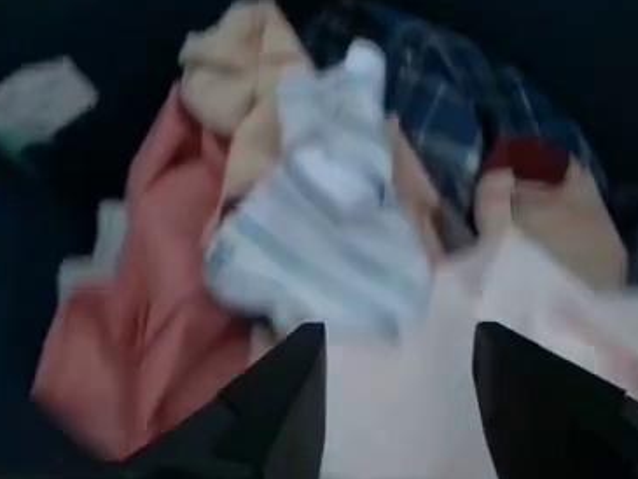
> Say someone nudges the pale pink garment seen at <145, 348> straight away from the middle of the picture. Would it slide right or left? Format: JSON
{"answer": "left"}
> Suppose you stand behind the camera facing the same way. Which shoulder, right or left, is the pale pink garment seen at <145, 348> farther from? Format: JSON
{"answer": "right"}
